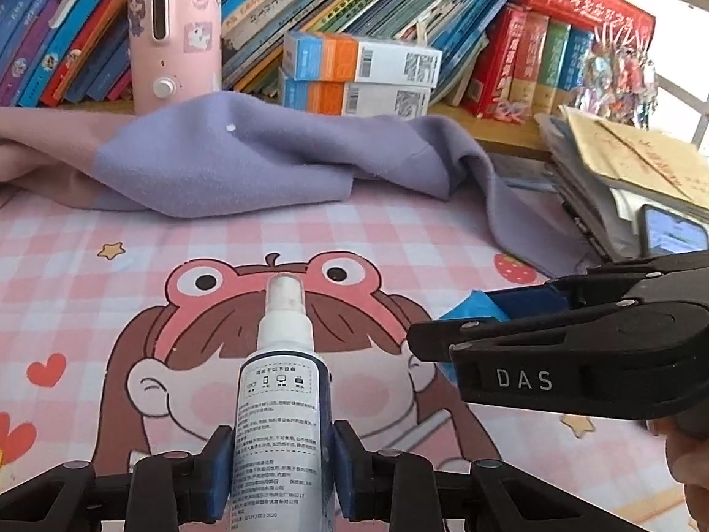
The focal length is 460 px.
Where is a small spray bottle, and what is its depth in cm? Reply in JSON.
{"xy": [283, 505], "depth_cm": 11.3}
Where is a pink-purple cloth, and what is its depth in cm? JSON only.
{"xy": [222, 154], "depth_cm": 31.0}
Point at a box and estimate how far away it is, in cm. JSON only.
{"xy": [314, 57], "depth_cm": 34.8}
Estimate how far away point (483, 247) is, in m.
0.337
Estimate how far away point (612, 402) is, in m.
0.095
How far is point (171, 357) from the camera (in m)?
0.245
